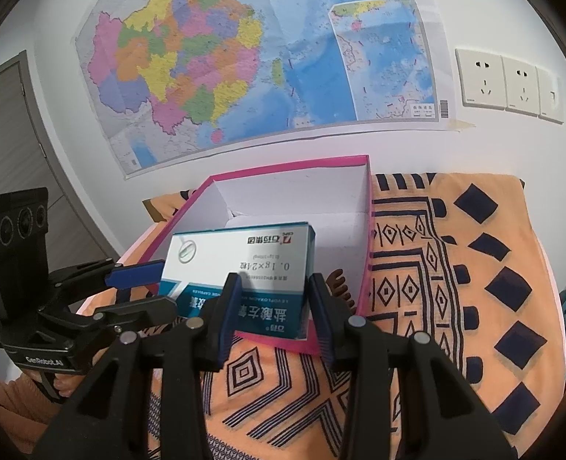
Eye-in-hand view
1. Need to know the nearer one: the spot at pixel (174,144) or the spot at pixel (149,324).
the spot at pixel (149,324)
2. Between the spot at pixel (163,208) and the spot at pixel (174,144), what's the distance? Measure in centimetres.
around 20.5 centimetres
3. Which of the two, the spot at pixel (291,350) or the spot at pixel (163,208), is further from the camera?
the spot at pixel (163,208)
4. Does the spot at pixel (260,145) appear deeper in the image than the spot at pixel (275,381)?
yep
5. Estimate the true distance between the spot at pixel (291,350) and the spot at pixel (275,381). Measure in centimetres.
around 4.1 centimetres
6. distance from the spot at pixel (385,277) to the spot at pixel (149,324)? Measure in centimetres.
around 26.7 centimetres
7. How far from the camera would you say the spot at pixel (385,277) is? Measure in centimetres.
around 26.9 centimetres
